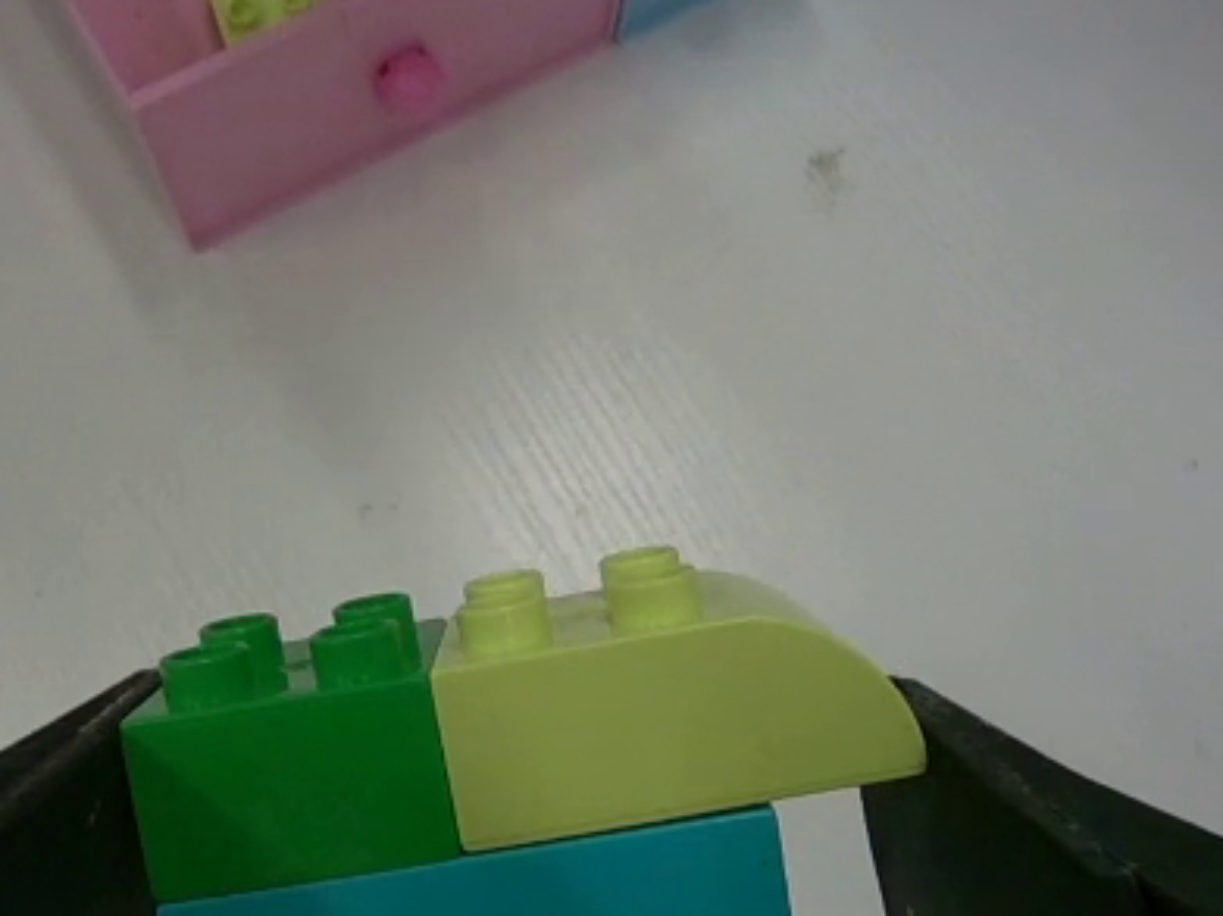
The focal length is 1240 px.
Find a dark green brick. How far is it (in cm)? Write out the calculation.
Pixel: (286, 761)
Endpoints: (130, 771), (436, 724)
Apparent size = sqrt((436 - 130)^2 + (771 - 724)^2) = 310 px
True size: about 3.1 cm
Distance from the camera = focal length * true size / apparent size = 1240 * 3.1 / 310 = 12.4 cm
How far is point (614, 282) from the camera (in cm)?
36.8
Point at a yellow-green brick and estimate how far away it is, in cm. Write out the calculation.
Pixel: (667, 692)
Endpoints: (438, 722), (851, 650)
Apparent size = sqrt((851 - 438)^2 + (722 - 650)^2) = 419 px
True size: about 4.1 cm
Distance from the camera = focal length * true size / apparent size = 1240 * 4.1 / 419 = 12.1 cm
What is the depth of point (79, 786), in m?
0.114
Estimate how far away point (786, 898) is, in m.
0.124
